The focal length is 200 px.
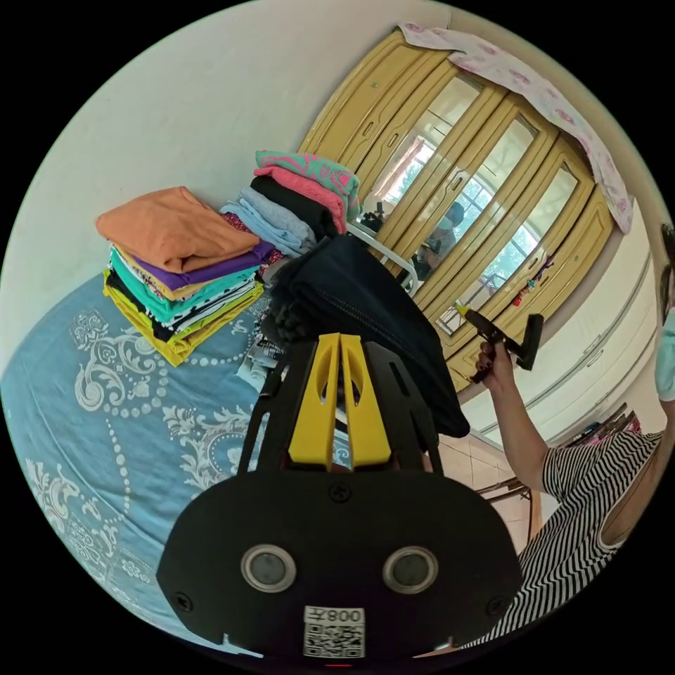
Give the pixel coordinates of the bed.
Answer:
(84, 394)

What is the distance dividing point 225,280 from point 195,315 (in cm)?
13.2

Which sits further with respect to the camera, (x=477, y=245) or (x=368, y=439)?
(x=477, y=245)

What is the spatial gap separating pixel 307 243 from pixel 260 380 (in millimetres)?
588

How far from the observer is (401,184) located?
3.382ft

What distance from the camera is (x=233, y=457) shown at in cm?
36.3

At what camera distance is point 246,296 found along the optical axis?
652 mm

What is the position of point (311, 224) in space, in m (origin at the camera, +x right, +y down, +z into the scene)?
(-0.124, -0.476, 0.706)

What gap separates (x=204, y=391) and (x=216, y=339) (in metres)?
0.177

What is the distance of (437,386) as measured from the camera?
408mm

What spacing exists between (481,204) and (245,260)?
1518 mm

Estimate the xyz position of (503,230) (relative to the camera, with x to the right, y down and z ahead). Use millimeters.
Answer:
(1075, -750, 914)

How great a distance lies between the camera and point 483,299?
138.1 cm

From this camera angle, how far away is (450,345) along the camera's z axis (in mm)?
1692

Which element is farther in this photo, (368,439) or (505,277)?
(505,277)

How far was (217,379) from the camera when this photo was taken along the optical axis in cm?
46.4

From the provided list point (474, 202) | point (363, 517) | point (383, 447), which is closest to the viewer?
point (363, 517)

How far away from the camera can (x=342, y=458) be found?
48.5cm
